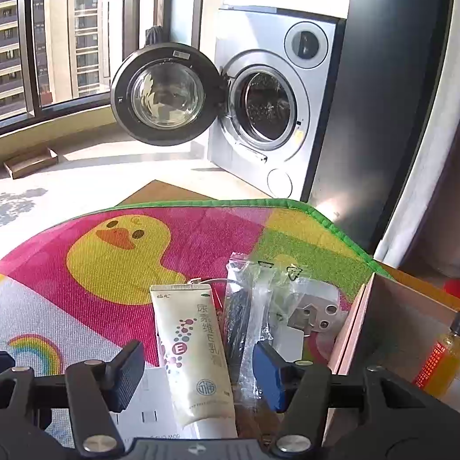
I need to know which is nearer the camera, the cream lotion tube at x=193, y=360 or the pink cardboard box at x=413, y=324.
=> The cream lotion tube
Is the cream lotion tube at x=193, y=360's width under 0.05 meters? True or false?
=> True
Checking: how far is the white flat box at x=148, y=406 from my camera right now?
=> 0.185 meters
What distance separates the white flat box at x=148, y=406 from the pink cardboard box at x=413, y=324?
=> 0.207 meters
